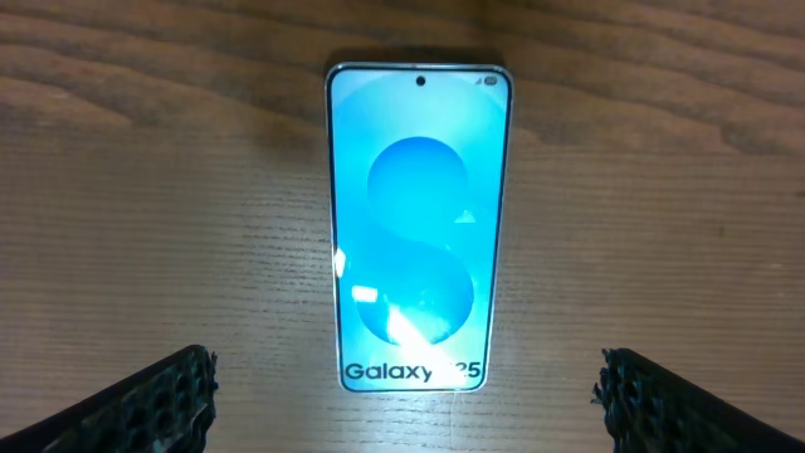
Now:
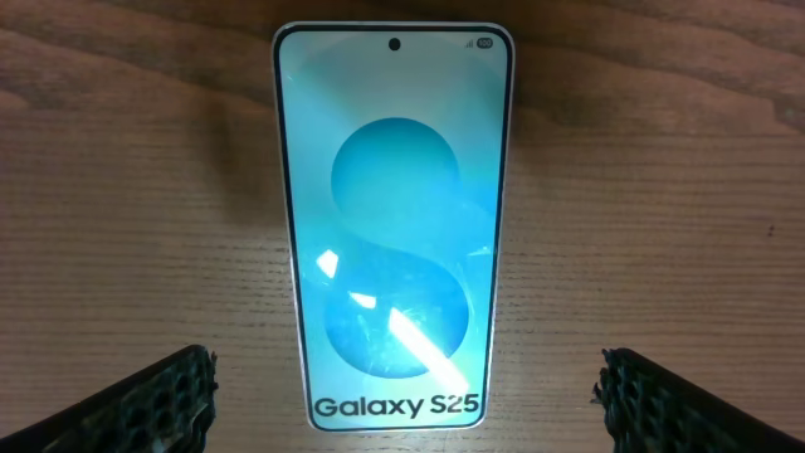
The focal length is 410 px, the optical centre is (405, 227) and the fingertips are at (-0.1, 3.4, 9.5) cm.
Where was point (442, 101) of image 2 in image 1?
[456, 125]
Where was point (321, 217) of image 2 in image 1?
[359, 213]
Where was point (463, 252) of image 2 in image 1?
[470, 244]
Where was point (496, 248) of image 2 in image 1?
[496, 242]
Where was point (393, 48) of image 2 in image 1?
[419, 84]
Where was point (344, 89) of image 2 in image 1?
[381, 114]
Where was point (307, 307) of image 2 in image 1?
[343, 286]
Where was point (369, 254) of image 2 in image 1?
[395, 245]
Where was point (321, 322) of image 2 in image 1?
[354, 299]
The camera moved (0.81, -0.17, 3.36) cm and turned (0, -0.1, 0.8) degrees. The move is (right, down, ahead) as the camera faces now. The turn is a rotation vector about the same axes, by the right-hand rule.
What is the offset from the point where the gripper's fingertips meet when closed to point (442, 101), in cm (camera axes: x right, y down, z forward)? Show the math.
Match in image 1: (456, 125)
Lens distortion: small
With the camera's turn undone = (456, 125) rotated by (0, 0.1, -0.8) degrees = (455, 124)
Shift in y = 124 - 101 = 23 px
Pixels from centre = 124 - 227 = -103 px
Depth = (focal length * move down - pixels from centre * move ahead) / shift = (410 * (-0.17) - (-103) * 3.36) / 23 = (-69.7 - (-346.08)) / 23 = 276.38 / 23 = 12.0 cm
Right of the camera = (x - centre x) * depth / focal length = (442 - 405) * 12.0 / 410 = 1.1 cm
Down from the camera = (y - centre y) * depth / focal length = (101 - 227) * 12.0 / 410 = -3.7 cm
Offset = (right, down, depth) - fingertips = (1.1, -3.7, 12.0) - (-0.1, 3.4, 9.5) = (1.2, -7.1, 2.5) cm
Between the fingers? no
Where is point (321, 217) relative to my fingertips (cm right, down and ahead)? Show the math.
Match in image 1: (359, 213)
Lens distortion: small
With the camera's turn undone = (359, 213) rotated by (0, 0.1, -0.8) degrees = (360, 214)
Shift in x = 360 - 321 = 39 px
Pixels from centre = 360 - 405 = -45 px
Depth = (focal length * move right - pixels from centre * move ahead) / shift = (410 * 0.81 - (-45) * 3.36) / 39 = (332.1 - (-151.2)) / 39 = 483.3 / 39 = 12.4 cm
Right of the camera = (x - centre x) * depth / focal length = (321 - 405) * 12.4 / 410 = -2.5 cm
Down from the camera = (y - centre y) * depth / focal length = (217 - 227) * 12.4 / 410 = -0.3 cm
Offset = (right, down, depth) - fingertips = (-2.5, -0.3, 12.4) - (-0.1, 3.4, 9.5) = (-2.4, -3.7, 2.9) cm
Between the fingers? no
